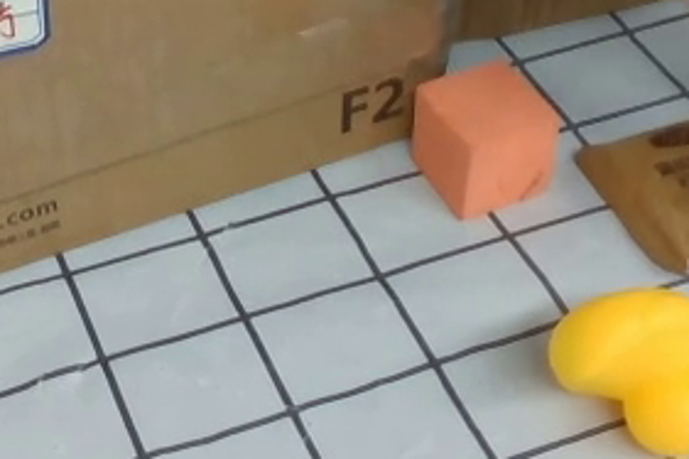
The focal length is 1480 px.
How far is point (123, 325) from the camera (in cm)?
48.6
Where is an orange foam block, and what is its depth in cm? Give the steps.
Location: (484, 141)
Edge pixels: (418, 163), (553, 111)
Apparent size = √((553 - 418)² + (163 - 111)²) = 145 px
Actual size ≈ 5.0 cm
Depth = focal length · actual size / apparent size = 1480 · 5.0 / 145 = 51.0 cm
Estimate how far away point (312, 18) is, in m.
0.48
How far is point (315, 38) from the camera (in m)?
0.49
